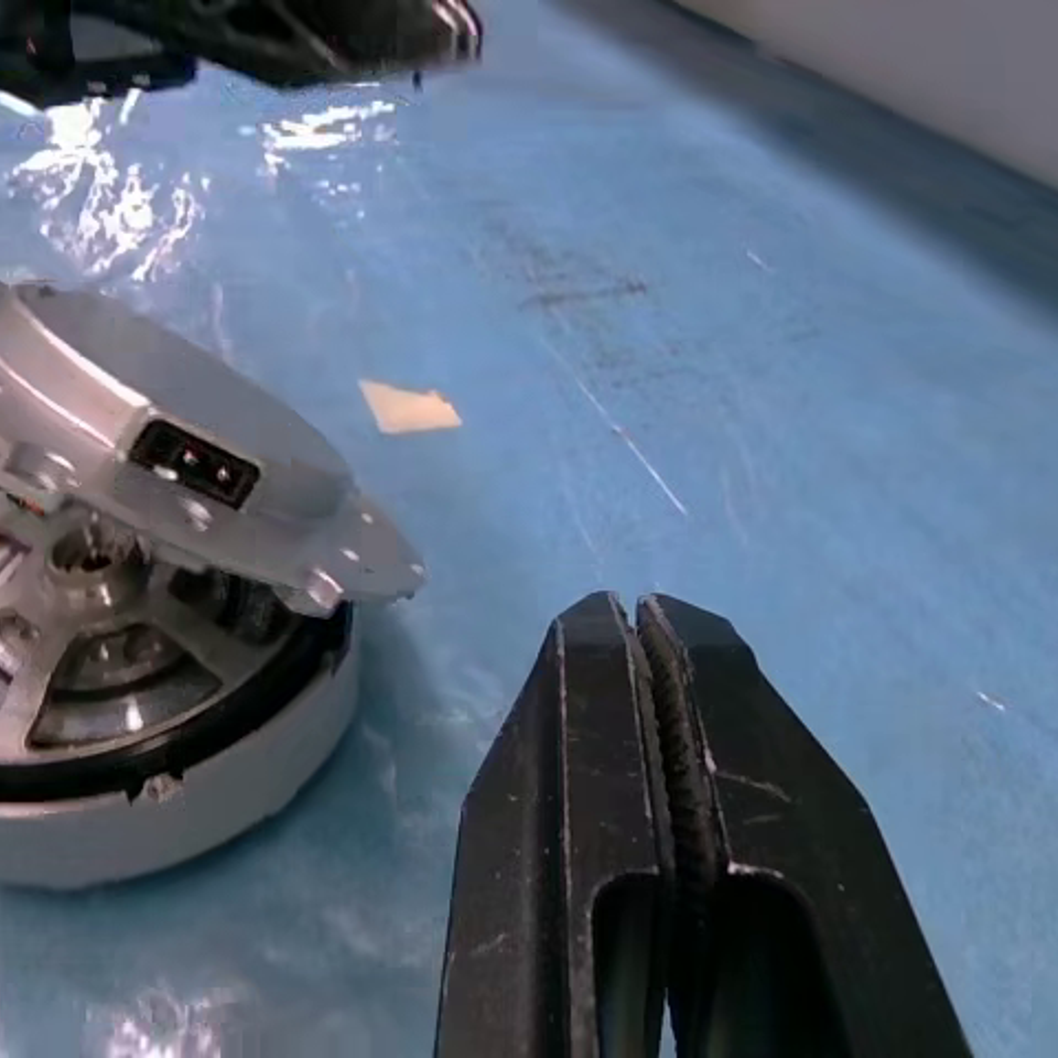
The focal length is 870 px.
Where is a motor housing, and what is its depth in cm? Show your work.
Pixel: (89, 748)
Opposite edges: (128, 309), (128, 878)
Span in pixels = 878 - 309 = 569 px
True span ≈ 9.4 cm
Depth = focal length × true span / span in pixels = 870 × 9.4 / 569 = 14.4 cm
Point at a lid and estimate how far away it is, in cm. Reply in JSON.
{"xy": [120, 450], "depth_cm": 11.3}
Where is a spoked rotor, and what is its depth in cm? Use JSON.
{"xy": [98, 660], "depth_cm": 14.8}
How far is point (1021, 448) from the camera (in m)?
0.299
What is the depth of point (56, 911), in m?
0.152
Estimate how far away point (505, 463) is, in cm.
25.5
